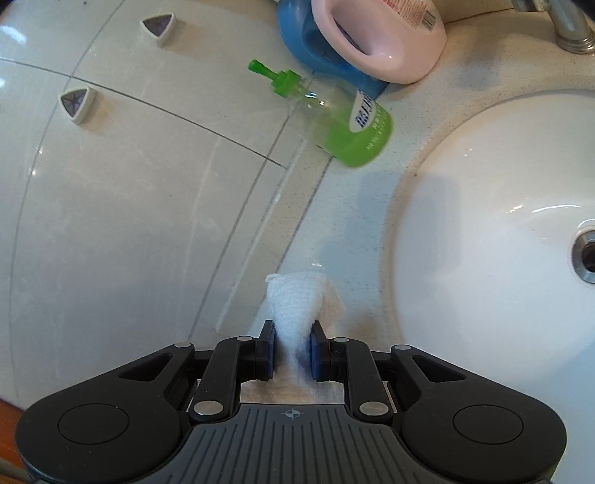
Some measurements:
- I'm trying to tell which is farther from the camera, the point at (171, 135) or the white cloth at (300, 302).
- The point at (171, 135).
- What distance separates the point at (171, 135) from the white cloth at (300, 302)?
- Around 11.3 inches.
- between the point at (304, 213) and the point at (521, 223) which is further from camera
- The point at (304, 213).
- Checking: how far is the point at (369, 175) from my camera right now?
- Around 11.8 inches.
